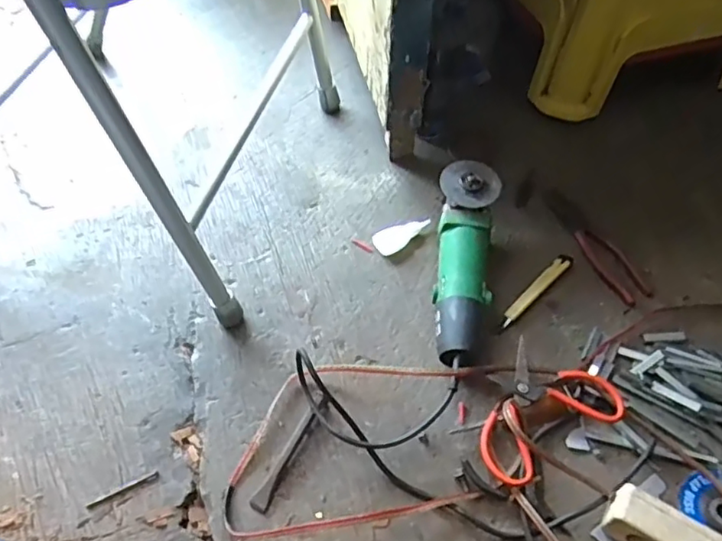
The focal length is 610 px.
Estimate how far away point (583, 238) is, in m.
0.810
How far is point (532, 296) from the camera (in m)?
0.777
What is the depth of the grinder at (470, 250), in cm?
75.8
